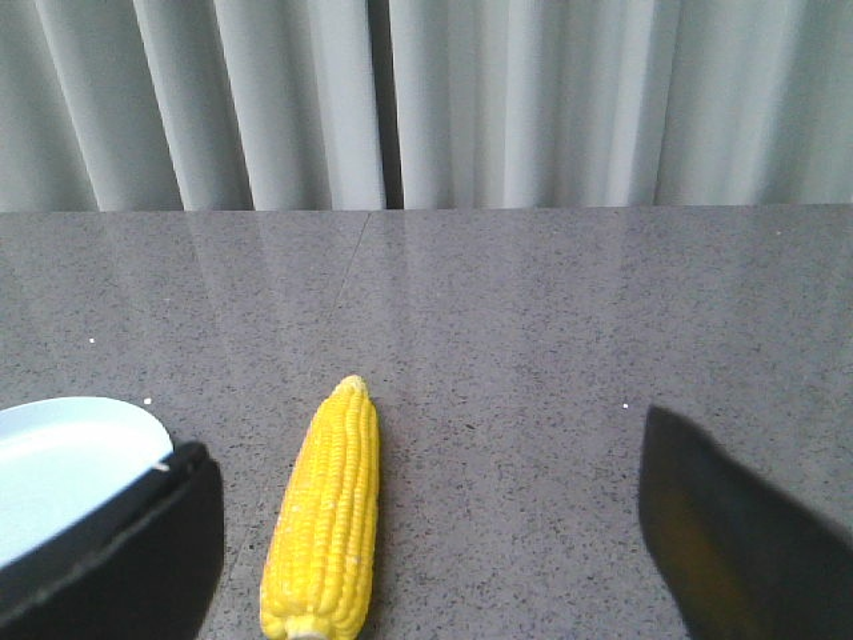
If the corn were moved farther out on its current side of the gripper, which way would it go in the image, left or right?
left

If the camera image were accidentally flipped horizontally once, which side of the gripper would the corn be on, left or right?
right

